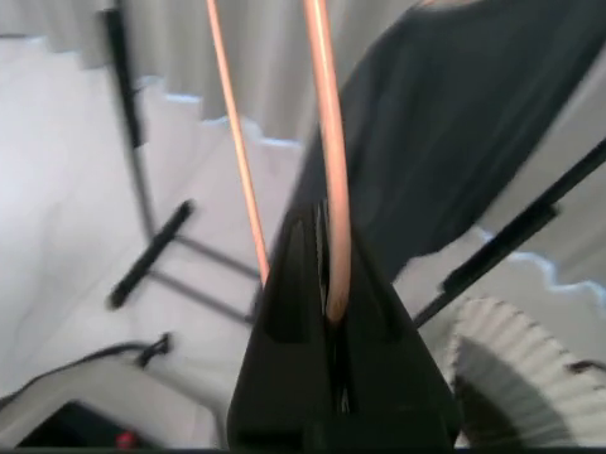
Tell me: the surface at (219, 323) or the surface at (447, 298), which is nearer the camera? surface at (447, 298)
From where this photo was taken, how far away is the surface at (176, 386) (cm)? 102.8
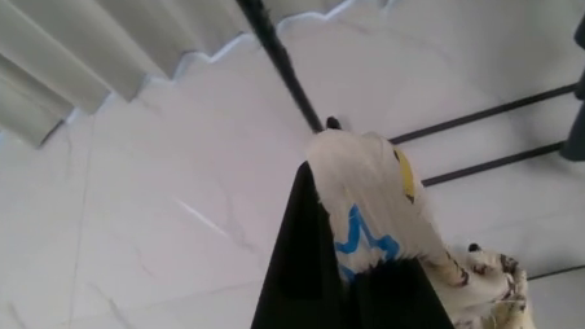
Tell me: the surface at (71, 127) or the surface at (527, 49), which is nearer the camera? surface at (527, 49)
From where this photo was taken, how far away is the surface at (203, 288) (cm)? 111.8
